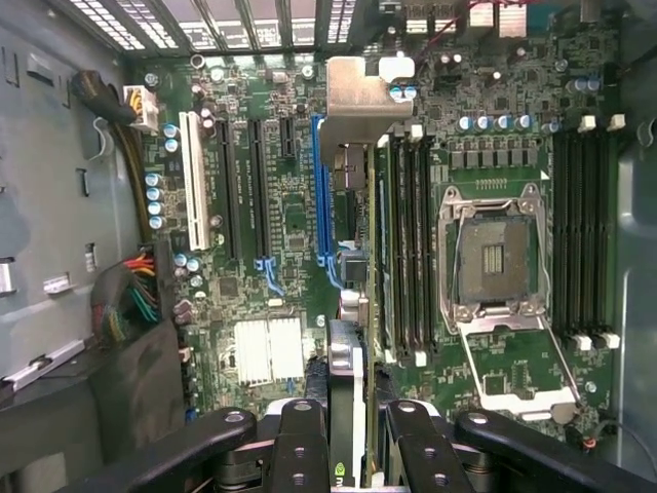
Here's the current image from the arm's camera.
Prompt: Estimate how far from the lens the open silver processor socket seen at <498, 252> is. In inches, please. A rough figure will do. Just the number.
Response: 11

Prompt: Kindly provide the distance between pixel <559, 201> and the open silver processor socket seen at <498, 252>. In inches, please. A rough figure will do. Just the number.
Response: 2

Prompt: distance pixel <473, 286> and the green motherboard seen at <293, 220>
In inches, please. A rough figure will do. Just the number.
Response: 5

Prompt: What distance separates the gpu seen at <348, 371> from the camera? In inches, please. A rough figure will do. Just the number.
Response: 5

